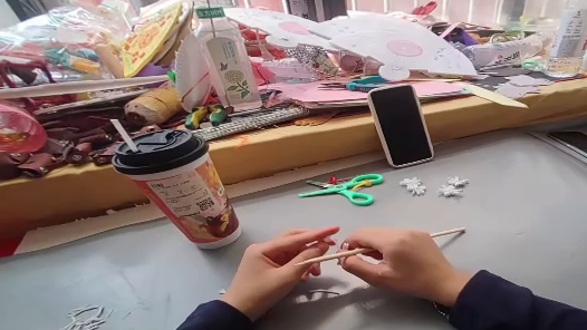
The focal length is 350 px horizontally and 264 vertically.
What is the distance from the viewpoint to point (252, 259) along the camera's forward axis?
0.32 meters

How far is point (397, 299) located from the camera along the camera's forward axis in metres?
0.32

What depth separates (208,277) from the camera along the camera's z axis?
42.1 centimetres

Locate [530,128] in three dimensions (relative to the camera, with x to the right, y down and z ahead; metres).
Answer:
(0.456, -0.094, 0.619)

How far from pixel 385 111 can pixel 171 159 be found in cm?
32.6

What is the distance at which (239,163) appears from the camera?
0.55 meters

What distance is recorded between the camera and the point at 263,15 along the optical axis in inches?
33.04

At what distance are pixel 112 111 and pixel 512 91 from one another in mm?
727

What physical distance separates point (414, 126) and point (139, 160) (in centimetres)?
38.7

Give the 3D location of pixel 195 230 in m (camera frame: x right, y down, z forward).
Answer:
(-0.109, 0.102, 0.428)

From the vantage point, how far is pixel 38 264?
51.3 centimetres

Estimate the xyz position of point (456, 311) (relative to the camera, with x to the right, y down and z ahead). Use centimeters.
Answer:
(13.6, 16.2, 26.6)

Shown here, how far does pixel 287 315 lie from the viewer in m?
0.33

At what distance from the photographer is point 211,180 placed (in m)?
0.40

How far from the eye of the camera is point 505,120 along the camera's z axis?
0.58 m

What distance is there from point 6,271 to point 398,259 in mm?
497
